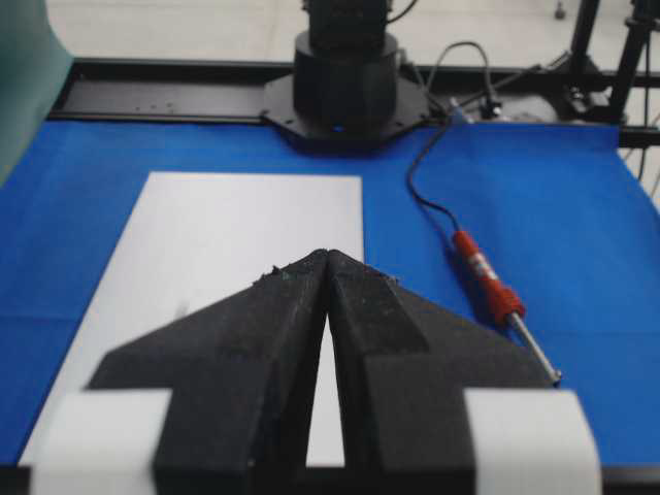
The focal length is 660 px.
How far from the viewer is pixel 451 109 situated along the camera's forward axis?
2.514ft

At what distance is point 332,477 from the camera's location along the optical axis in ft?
0.235

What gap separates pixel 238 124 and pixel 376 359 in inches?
27.19

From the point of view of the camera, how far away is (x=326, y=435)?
407 mm

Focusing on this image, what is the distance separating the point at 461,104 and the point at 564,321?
0.361 meters

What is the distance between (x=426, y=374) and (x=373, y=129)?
0.644 metres

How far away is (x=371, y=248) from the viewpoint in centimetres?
55.2

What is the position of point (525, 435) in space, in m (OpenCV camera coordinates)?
(0.020, 0.019, 0.065)

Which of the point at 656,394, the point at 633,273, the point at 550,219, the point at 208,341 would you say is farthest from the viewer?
the point at 550,219

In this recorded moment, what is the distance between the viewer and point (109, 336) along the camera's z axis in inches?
18.32

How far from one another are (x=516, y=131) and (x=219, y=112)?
0.337m

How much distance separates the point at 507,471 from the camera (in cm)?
6.2

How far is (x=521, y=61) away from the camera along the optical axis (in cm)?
195.2

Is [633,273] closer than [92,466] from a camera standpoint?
No

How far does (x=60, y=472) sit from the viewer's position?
0.208ft

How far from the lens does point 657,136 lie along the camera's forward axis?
72.3 centimetres

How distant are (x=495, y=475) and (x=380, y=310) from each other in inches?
1.67

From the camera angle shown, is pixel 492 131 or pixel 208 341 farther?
pixel 492 131

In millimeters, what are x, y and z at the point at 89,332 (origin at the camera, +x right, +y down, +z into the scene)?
(-164, 64, 469)

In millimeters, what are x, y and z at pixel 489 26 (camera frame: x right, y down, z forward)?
(575, -731, 2209)

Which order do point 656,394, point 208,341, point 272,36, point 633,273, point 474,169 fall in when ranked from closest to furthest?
point 208,341 → point 656,394 → point 633,273 → point 474,169 → point 272,36

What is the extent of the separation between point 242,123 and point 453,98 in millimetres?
254
